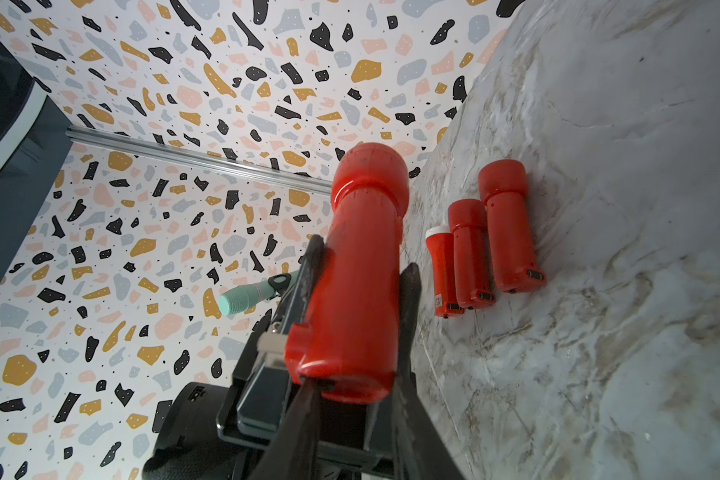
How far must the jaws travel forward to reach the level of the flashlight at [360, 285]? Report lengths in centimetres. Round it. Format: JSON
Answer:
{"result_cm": 2}
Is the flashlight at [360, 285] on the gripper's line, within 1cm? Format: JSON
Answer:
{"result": false}
